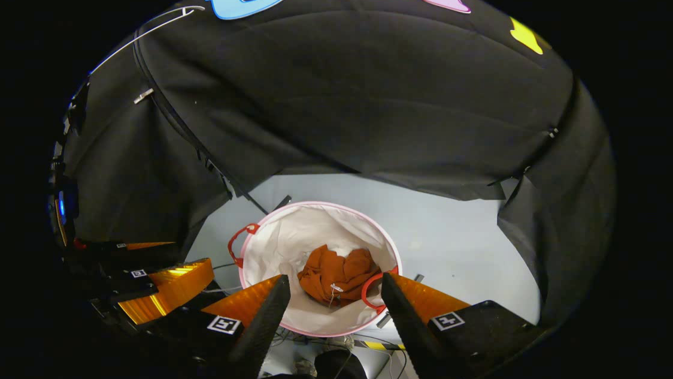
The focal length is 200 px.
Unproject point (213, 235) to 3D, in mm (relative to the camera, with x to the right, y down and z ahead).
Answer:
(-929, 393, 1193)

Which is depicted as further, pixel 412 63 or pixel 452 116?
pixel 452 116

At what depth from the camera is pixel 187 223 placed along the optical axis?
1.146 meters

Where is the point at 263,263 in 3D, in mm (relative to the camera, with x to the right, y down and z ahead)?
(-190, 217, 437)

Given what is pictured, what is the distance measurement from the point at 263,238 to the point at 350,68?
0.570 m

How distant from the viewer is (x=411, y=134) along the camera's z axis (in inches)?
24.35

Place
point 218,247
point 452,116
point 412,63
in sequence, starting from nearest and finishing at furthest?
point 412,63, point 452,116, point 218,247

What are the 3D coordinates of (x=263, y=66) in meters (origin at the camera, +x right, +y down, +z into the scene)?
(-0.219, -0.427, 0.440)

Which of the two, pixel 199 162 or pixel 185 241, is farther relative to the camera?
pixel 185 241

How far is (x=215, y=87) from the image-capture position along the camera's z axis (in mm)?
534

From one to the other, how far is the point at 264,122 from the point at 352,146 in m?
0.367

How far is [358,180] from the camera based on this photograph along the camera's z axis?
1.047 meters

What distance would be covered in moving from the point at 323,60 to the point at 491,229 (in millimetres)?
1143

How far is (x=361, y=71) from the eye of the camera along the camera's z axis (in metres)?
0.435

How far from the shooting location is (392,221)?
90.8 centimetres

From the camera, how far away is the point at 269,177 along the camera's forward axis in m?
1.171

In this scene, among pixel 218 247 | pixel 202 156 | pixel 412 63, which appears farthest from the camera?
pixel 218 247

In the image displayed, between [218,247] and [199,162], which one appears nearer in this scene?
[199,162]

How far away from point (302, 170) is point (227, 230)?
0.742 m

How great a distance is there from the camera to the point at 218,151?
0.853 metres

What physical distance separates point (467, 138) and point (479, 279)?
2.499 feet

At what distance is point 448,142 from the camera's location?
1.985ft

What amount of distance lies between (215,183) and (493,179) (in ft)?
5.355
